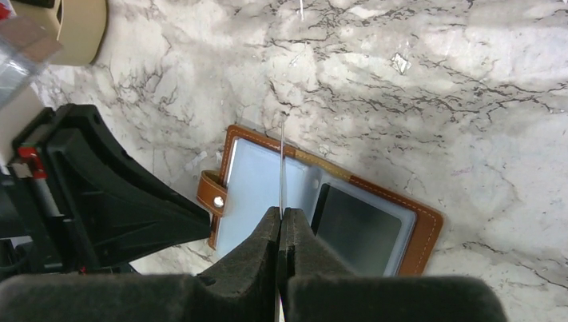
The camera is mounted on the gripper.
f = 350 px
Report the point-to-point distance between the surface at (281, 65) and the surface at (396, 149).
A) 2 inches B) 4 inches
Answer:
B
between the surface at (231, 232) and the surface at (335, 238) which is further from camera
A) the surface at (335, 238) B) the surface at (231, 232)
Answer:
B
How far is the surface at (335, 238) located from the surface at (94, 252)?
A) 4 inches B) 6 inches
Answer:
B
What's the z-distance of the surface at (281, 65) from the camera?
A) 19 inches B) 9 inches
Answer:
B
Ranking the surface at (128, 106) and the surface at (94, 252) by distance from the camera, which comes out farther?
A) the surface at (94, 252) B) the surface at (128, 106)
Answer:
B
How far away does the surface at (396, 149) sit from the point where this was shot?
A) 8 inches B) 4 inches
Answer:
A
